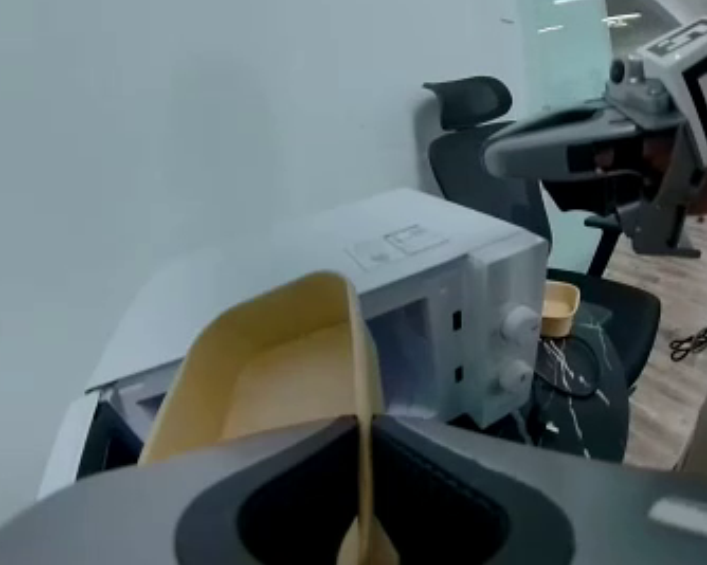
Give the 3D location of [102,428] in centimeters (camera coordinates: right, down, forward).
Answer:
(-19.1, 11.3, 20.0)

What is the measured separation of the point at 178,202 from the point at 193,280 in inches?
17.67

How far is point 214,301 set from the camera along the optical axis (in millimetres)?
303

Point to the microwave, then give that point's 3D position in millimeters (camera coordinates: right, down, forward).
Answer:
(426,288), at (65, 6, 279)

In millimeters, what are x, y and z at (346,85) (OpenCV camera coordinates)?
(-25, -543, 791)

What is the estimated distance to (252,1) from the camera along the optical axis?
60.2 cm

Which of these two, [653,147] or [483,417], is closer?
[653,147]

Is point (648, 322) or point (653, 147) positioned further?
point (648, 322)

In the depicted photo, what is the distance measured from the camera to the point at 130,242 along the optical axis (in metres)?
0.678

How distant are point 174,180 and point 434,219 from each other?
63.2 centimetres

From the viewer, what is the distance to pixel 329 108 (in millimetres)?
794

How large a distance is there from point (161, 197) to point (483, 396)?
0.766 m

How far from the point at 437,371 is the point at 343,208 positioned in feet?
0.923

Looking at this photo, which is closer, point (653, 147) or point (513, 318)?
point (653, 147)

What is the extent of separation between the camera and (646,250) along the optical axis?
18.0 cm

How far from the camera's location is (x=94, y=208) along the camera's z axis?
0.613 meters

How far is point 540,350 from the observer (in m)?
0.458

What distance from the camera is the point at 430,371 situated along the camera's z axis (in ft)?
1.117
